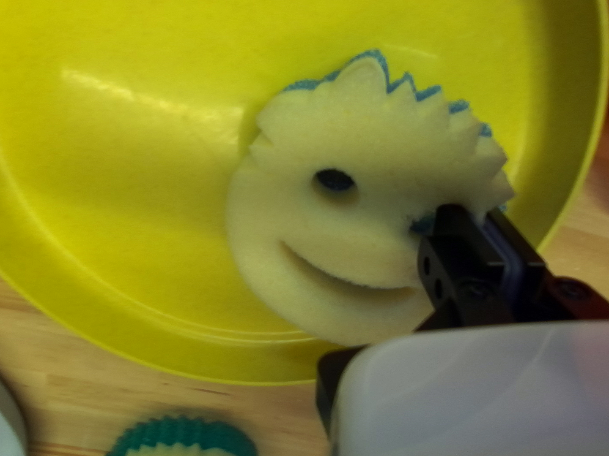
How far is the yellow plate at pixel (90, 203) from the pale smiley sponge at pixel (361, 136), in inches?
5.0 inches

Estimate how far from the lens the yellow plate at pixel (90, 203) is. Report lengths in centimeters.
19.7 centimeters

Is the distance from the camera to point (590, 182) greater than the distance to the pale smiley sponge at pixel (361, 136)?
Yes

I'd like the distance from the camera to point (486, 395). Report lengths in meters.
0.068 meters

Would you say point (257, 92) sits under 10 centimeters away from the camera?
No

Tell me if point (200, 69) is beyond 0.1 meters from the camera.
Yes

